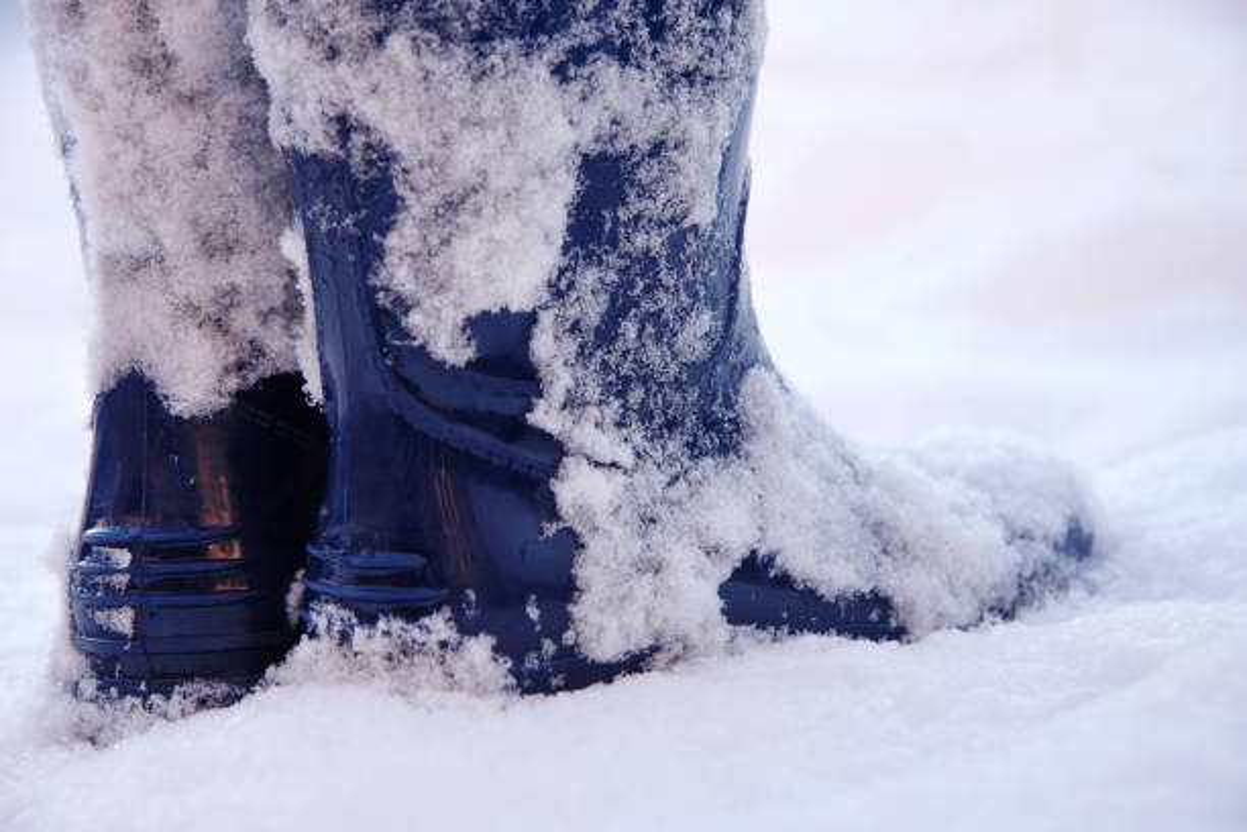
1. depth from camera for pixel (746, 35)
About 19.4 inches.
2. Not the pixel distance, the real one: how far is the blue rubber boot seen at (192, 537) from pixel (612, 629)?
About 6.2 inches.
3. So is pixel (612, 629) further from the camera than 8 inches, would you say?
Yes.
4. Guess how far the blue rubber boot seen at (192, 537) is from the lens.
About 19.5 inches.
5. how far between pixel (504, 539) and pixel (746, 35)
About 7.9 inches.
